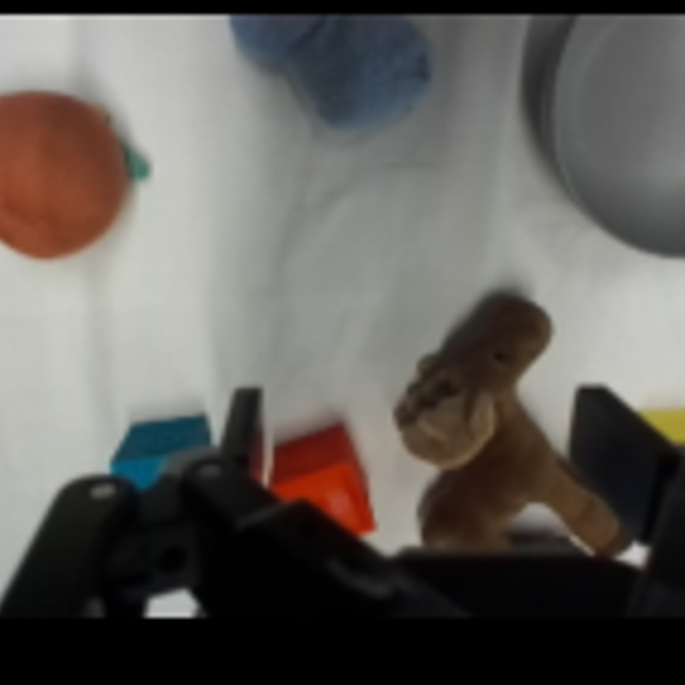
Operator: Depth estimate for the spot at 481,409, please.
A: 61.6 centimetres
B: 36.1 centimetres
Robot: B
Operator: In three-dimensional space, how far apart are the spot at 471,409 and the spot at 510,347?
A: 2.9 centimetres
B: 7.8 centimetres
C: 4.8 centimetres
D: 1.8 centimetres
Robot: C
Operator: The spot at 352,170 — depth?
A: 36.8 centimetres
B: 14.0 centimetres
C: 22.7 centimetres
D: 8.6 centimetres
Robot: A
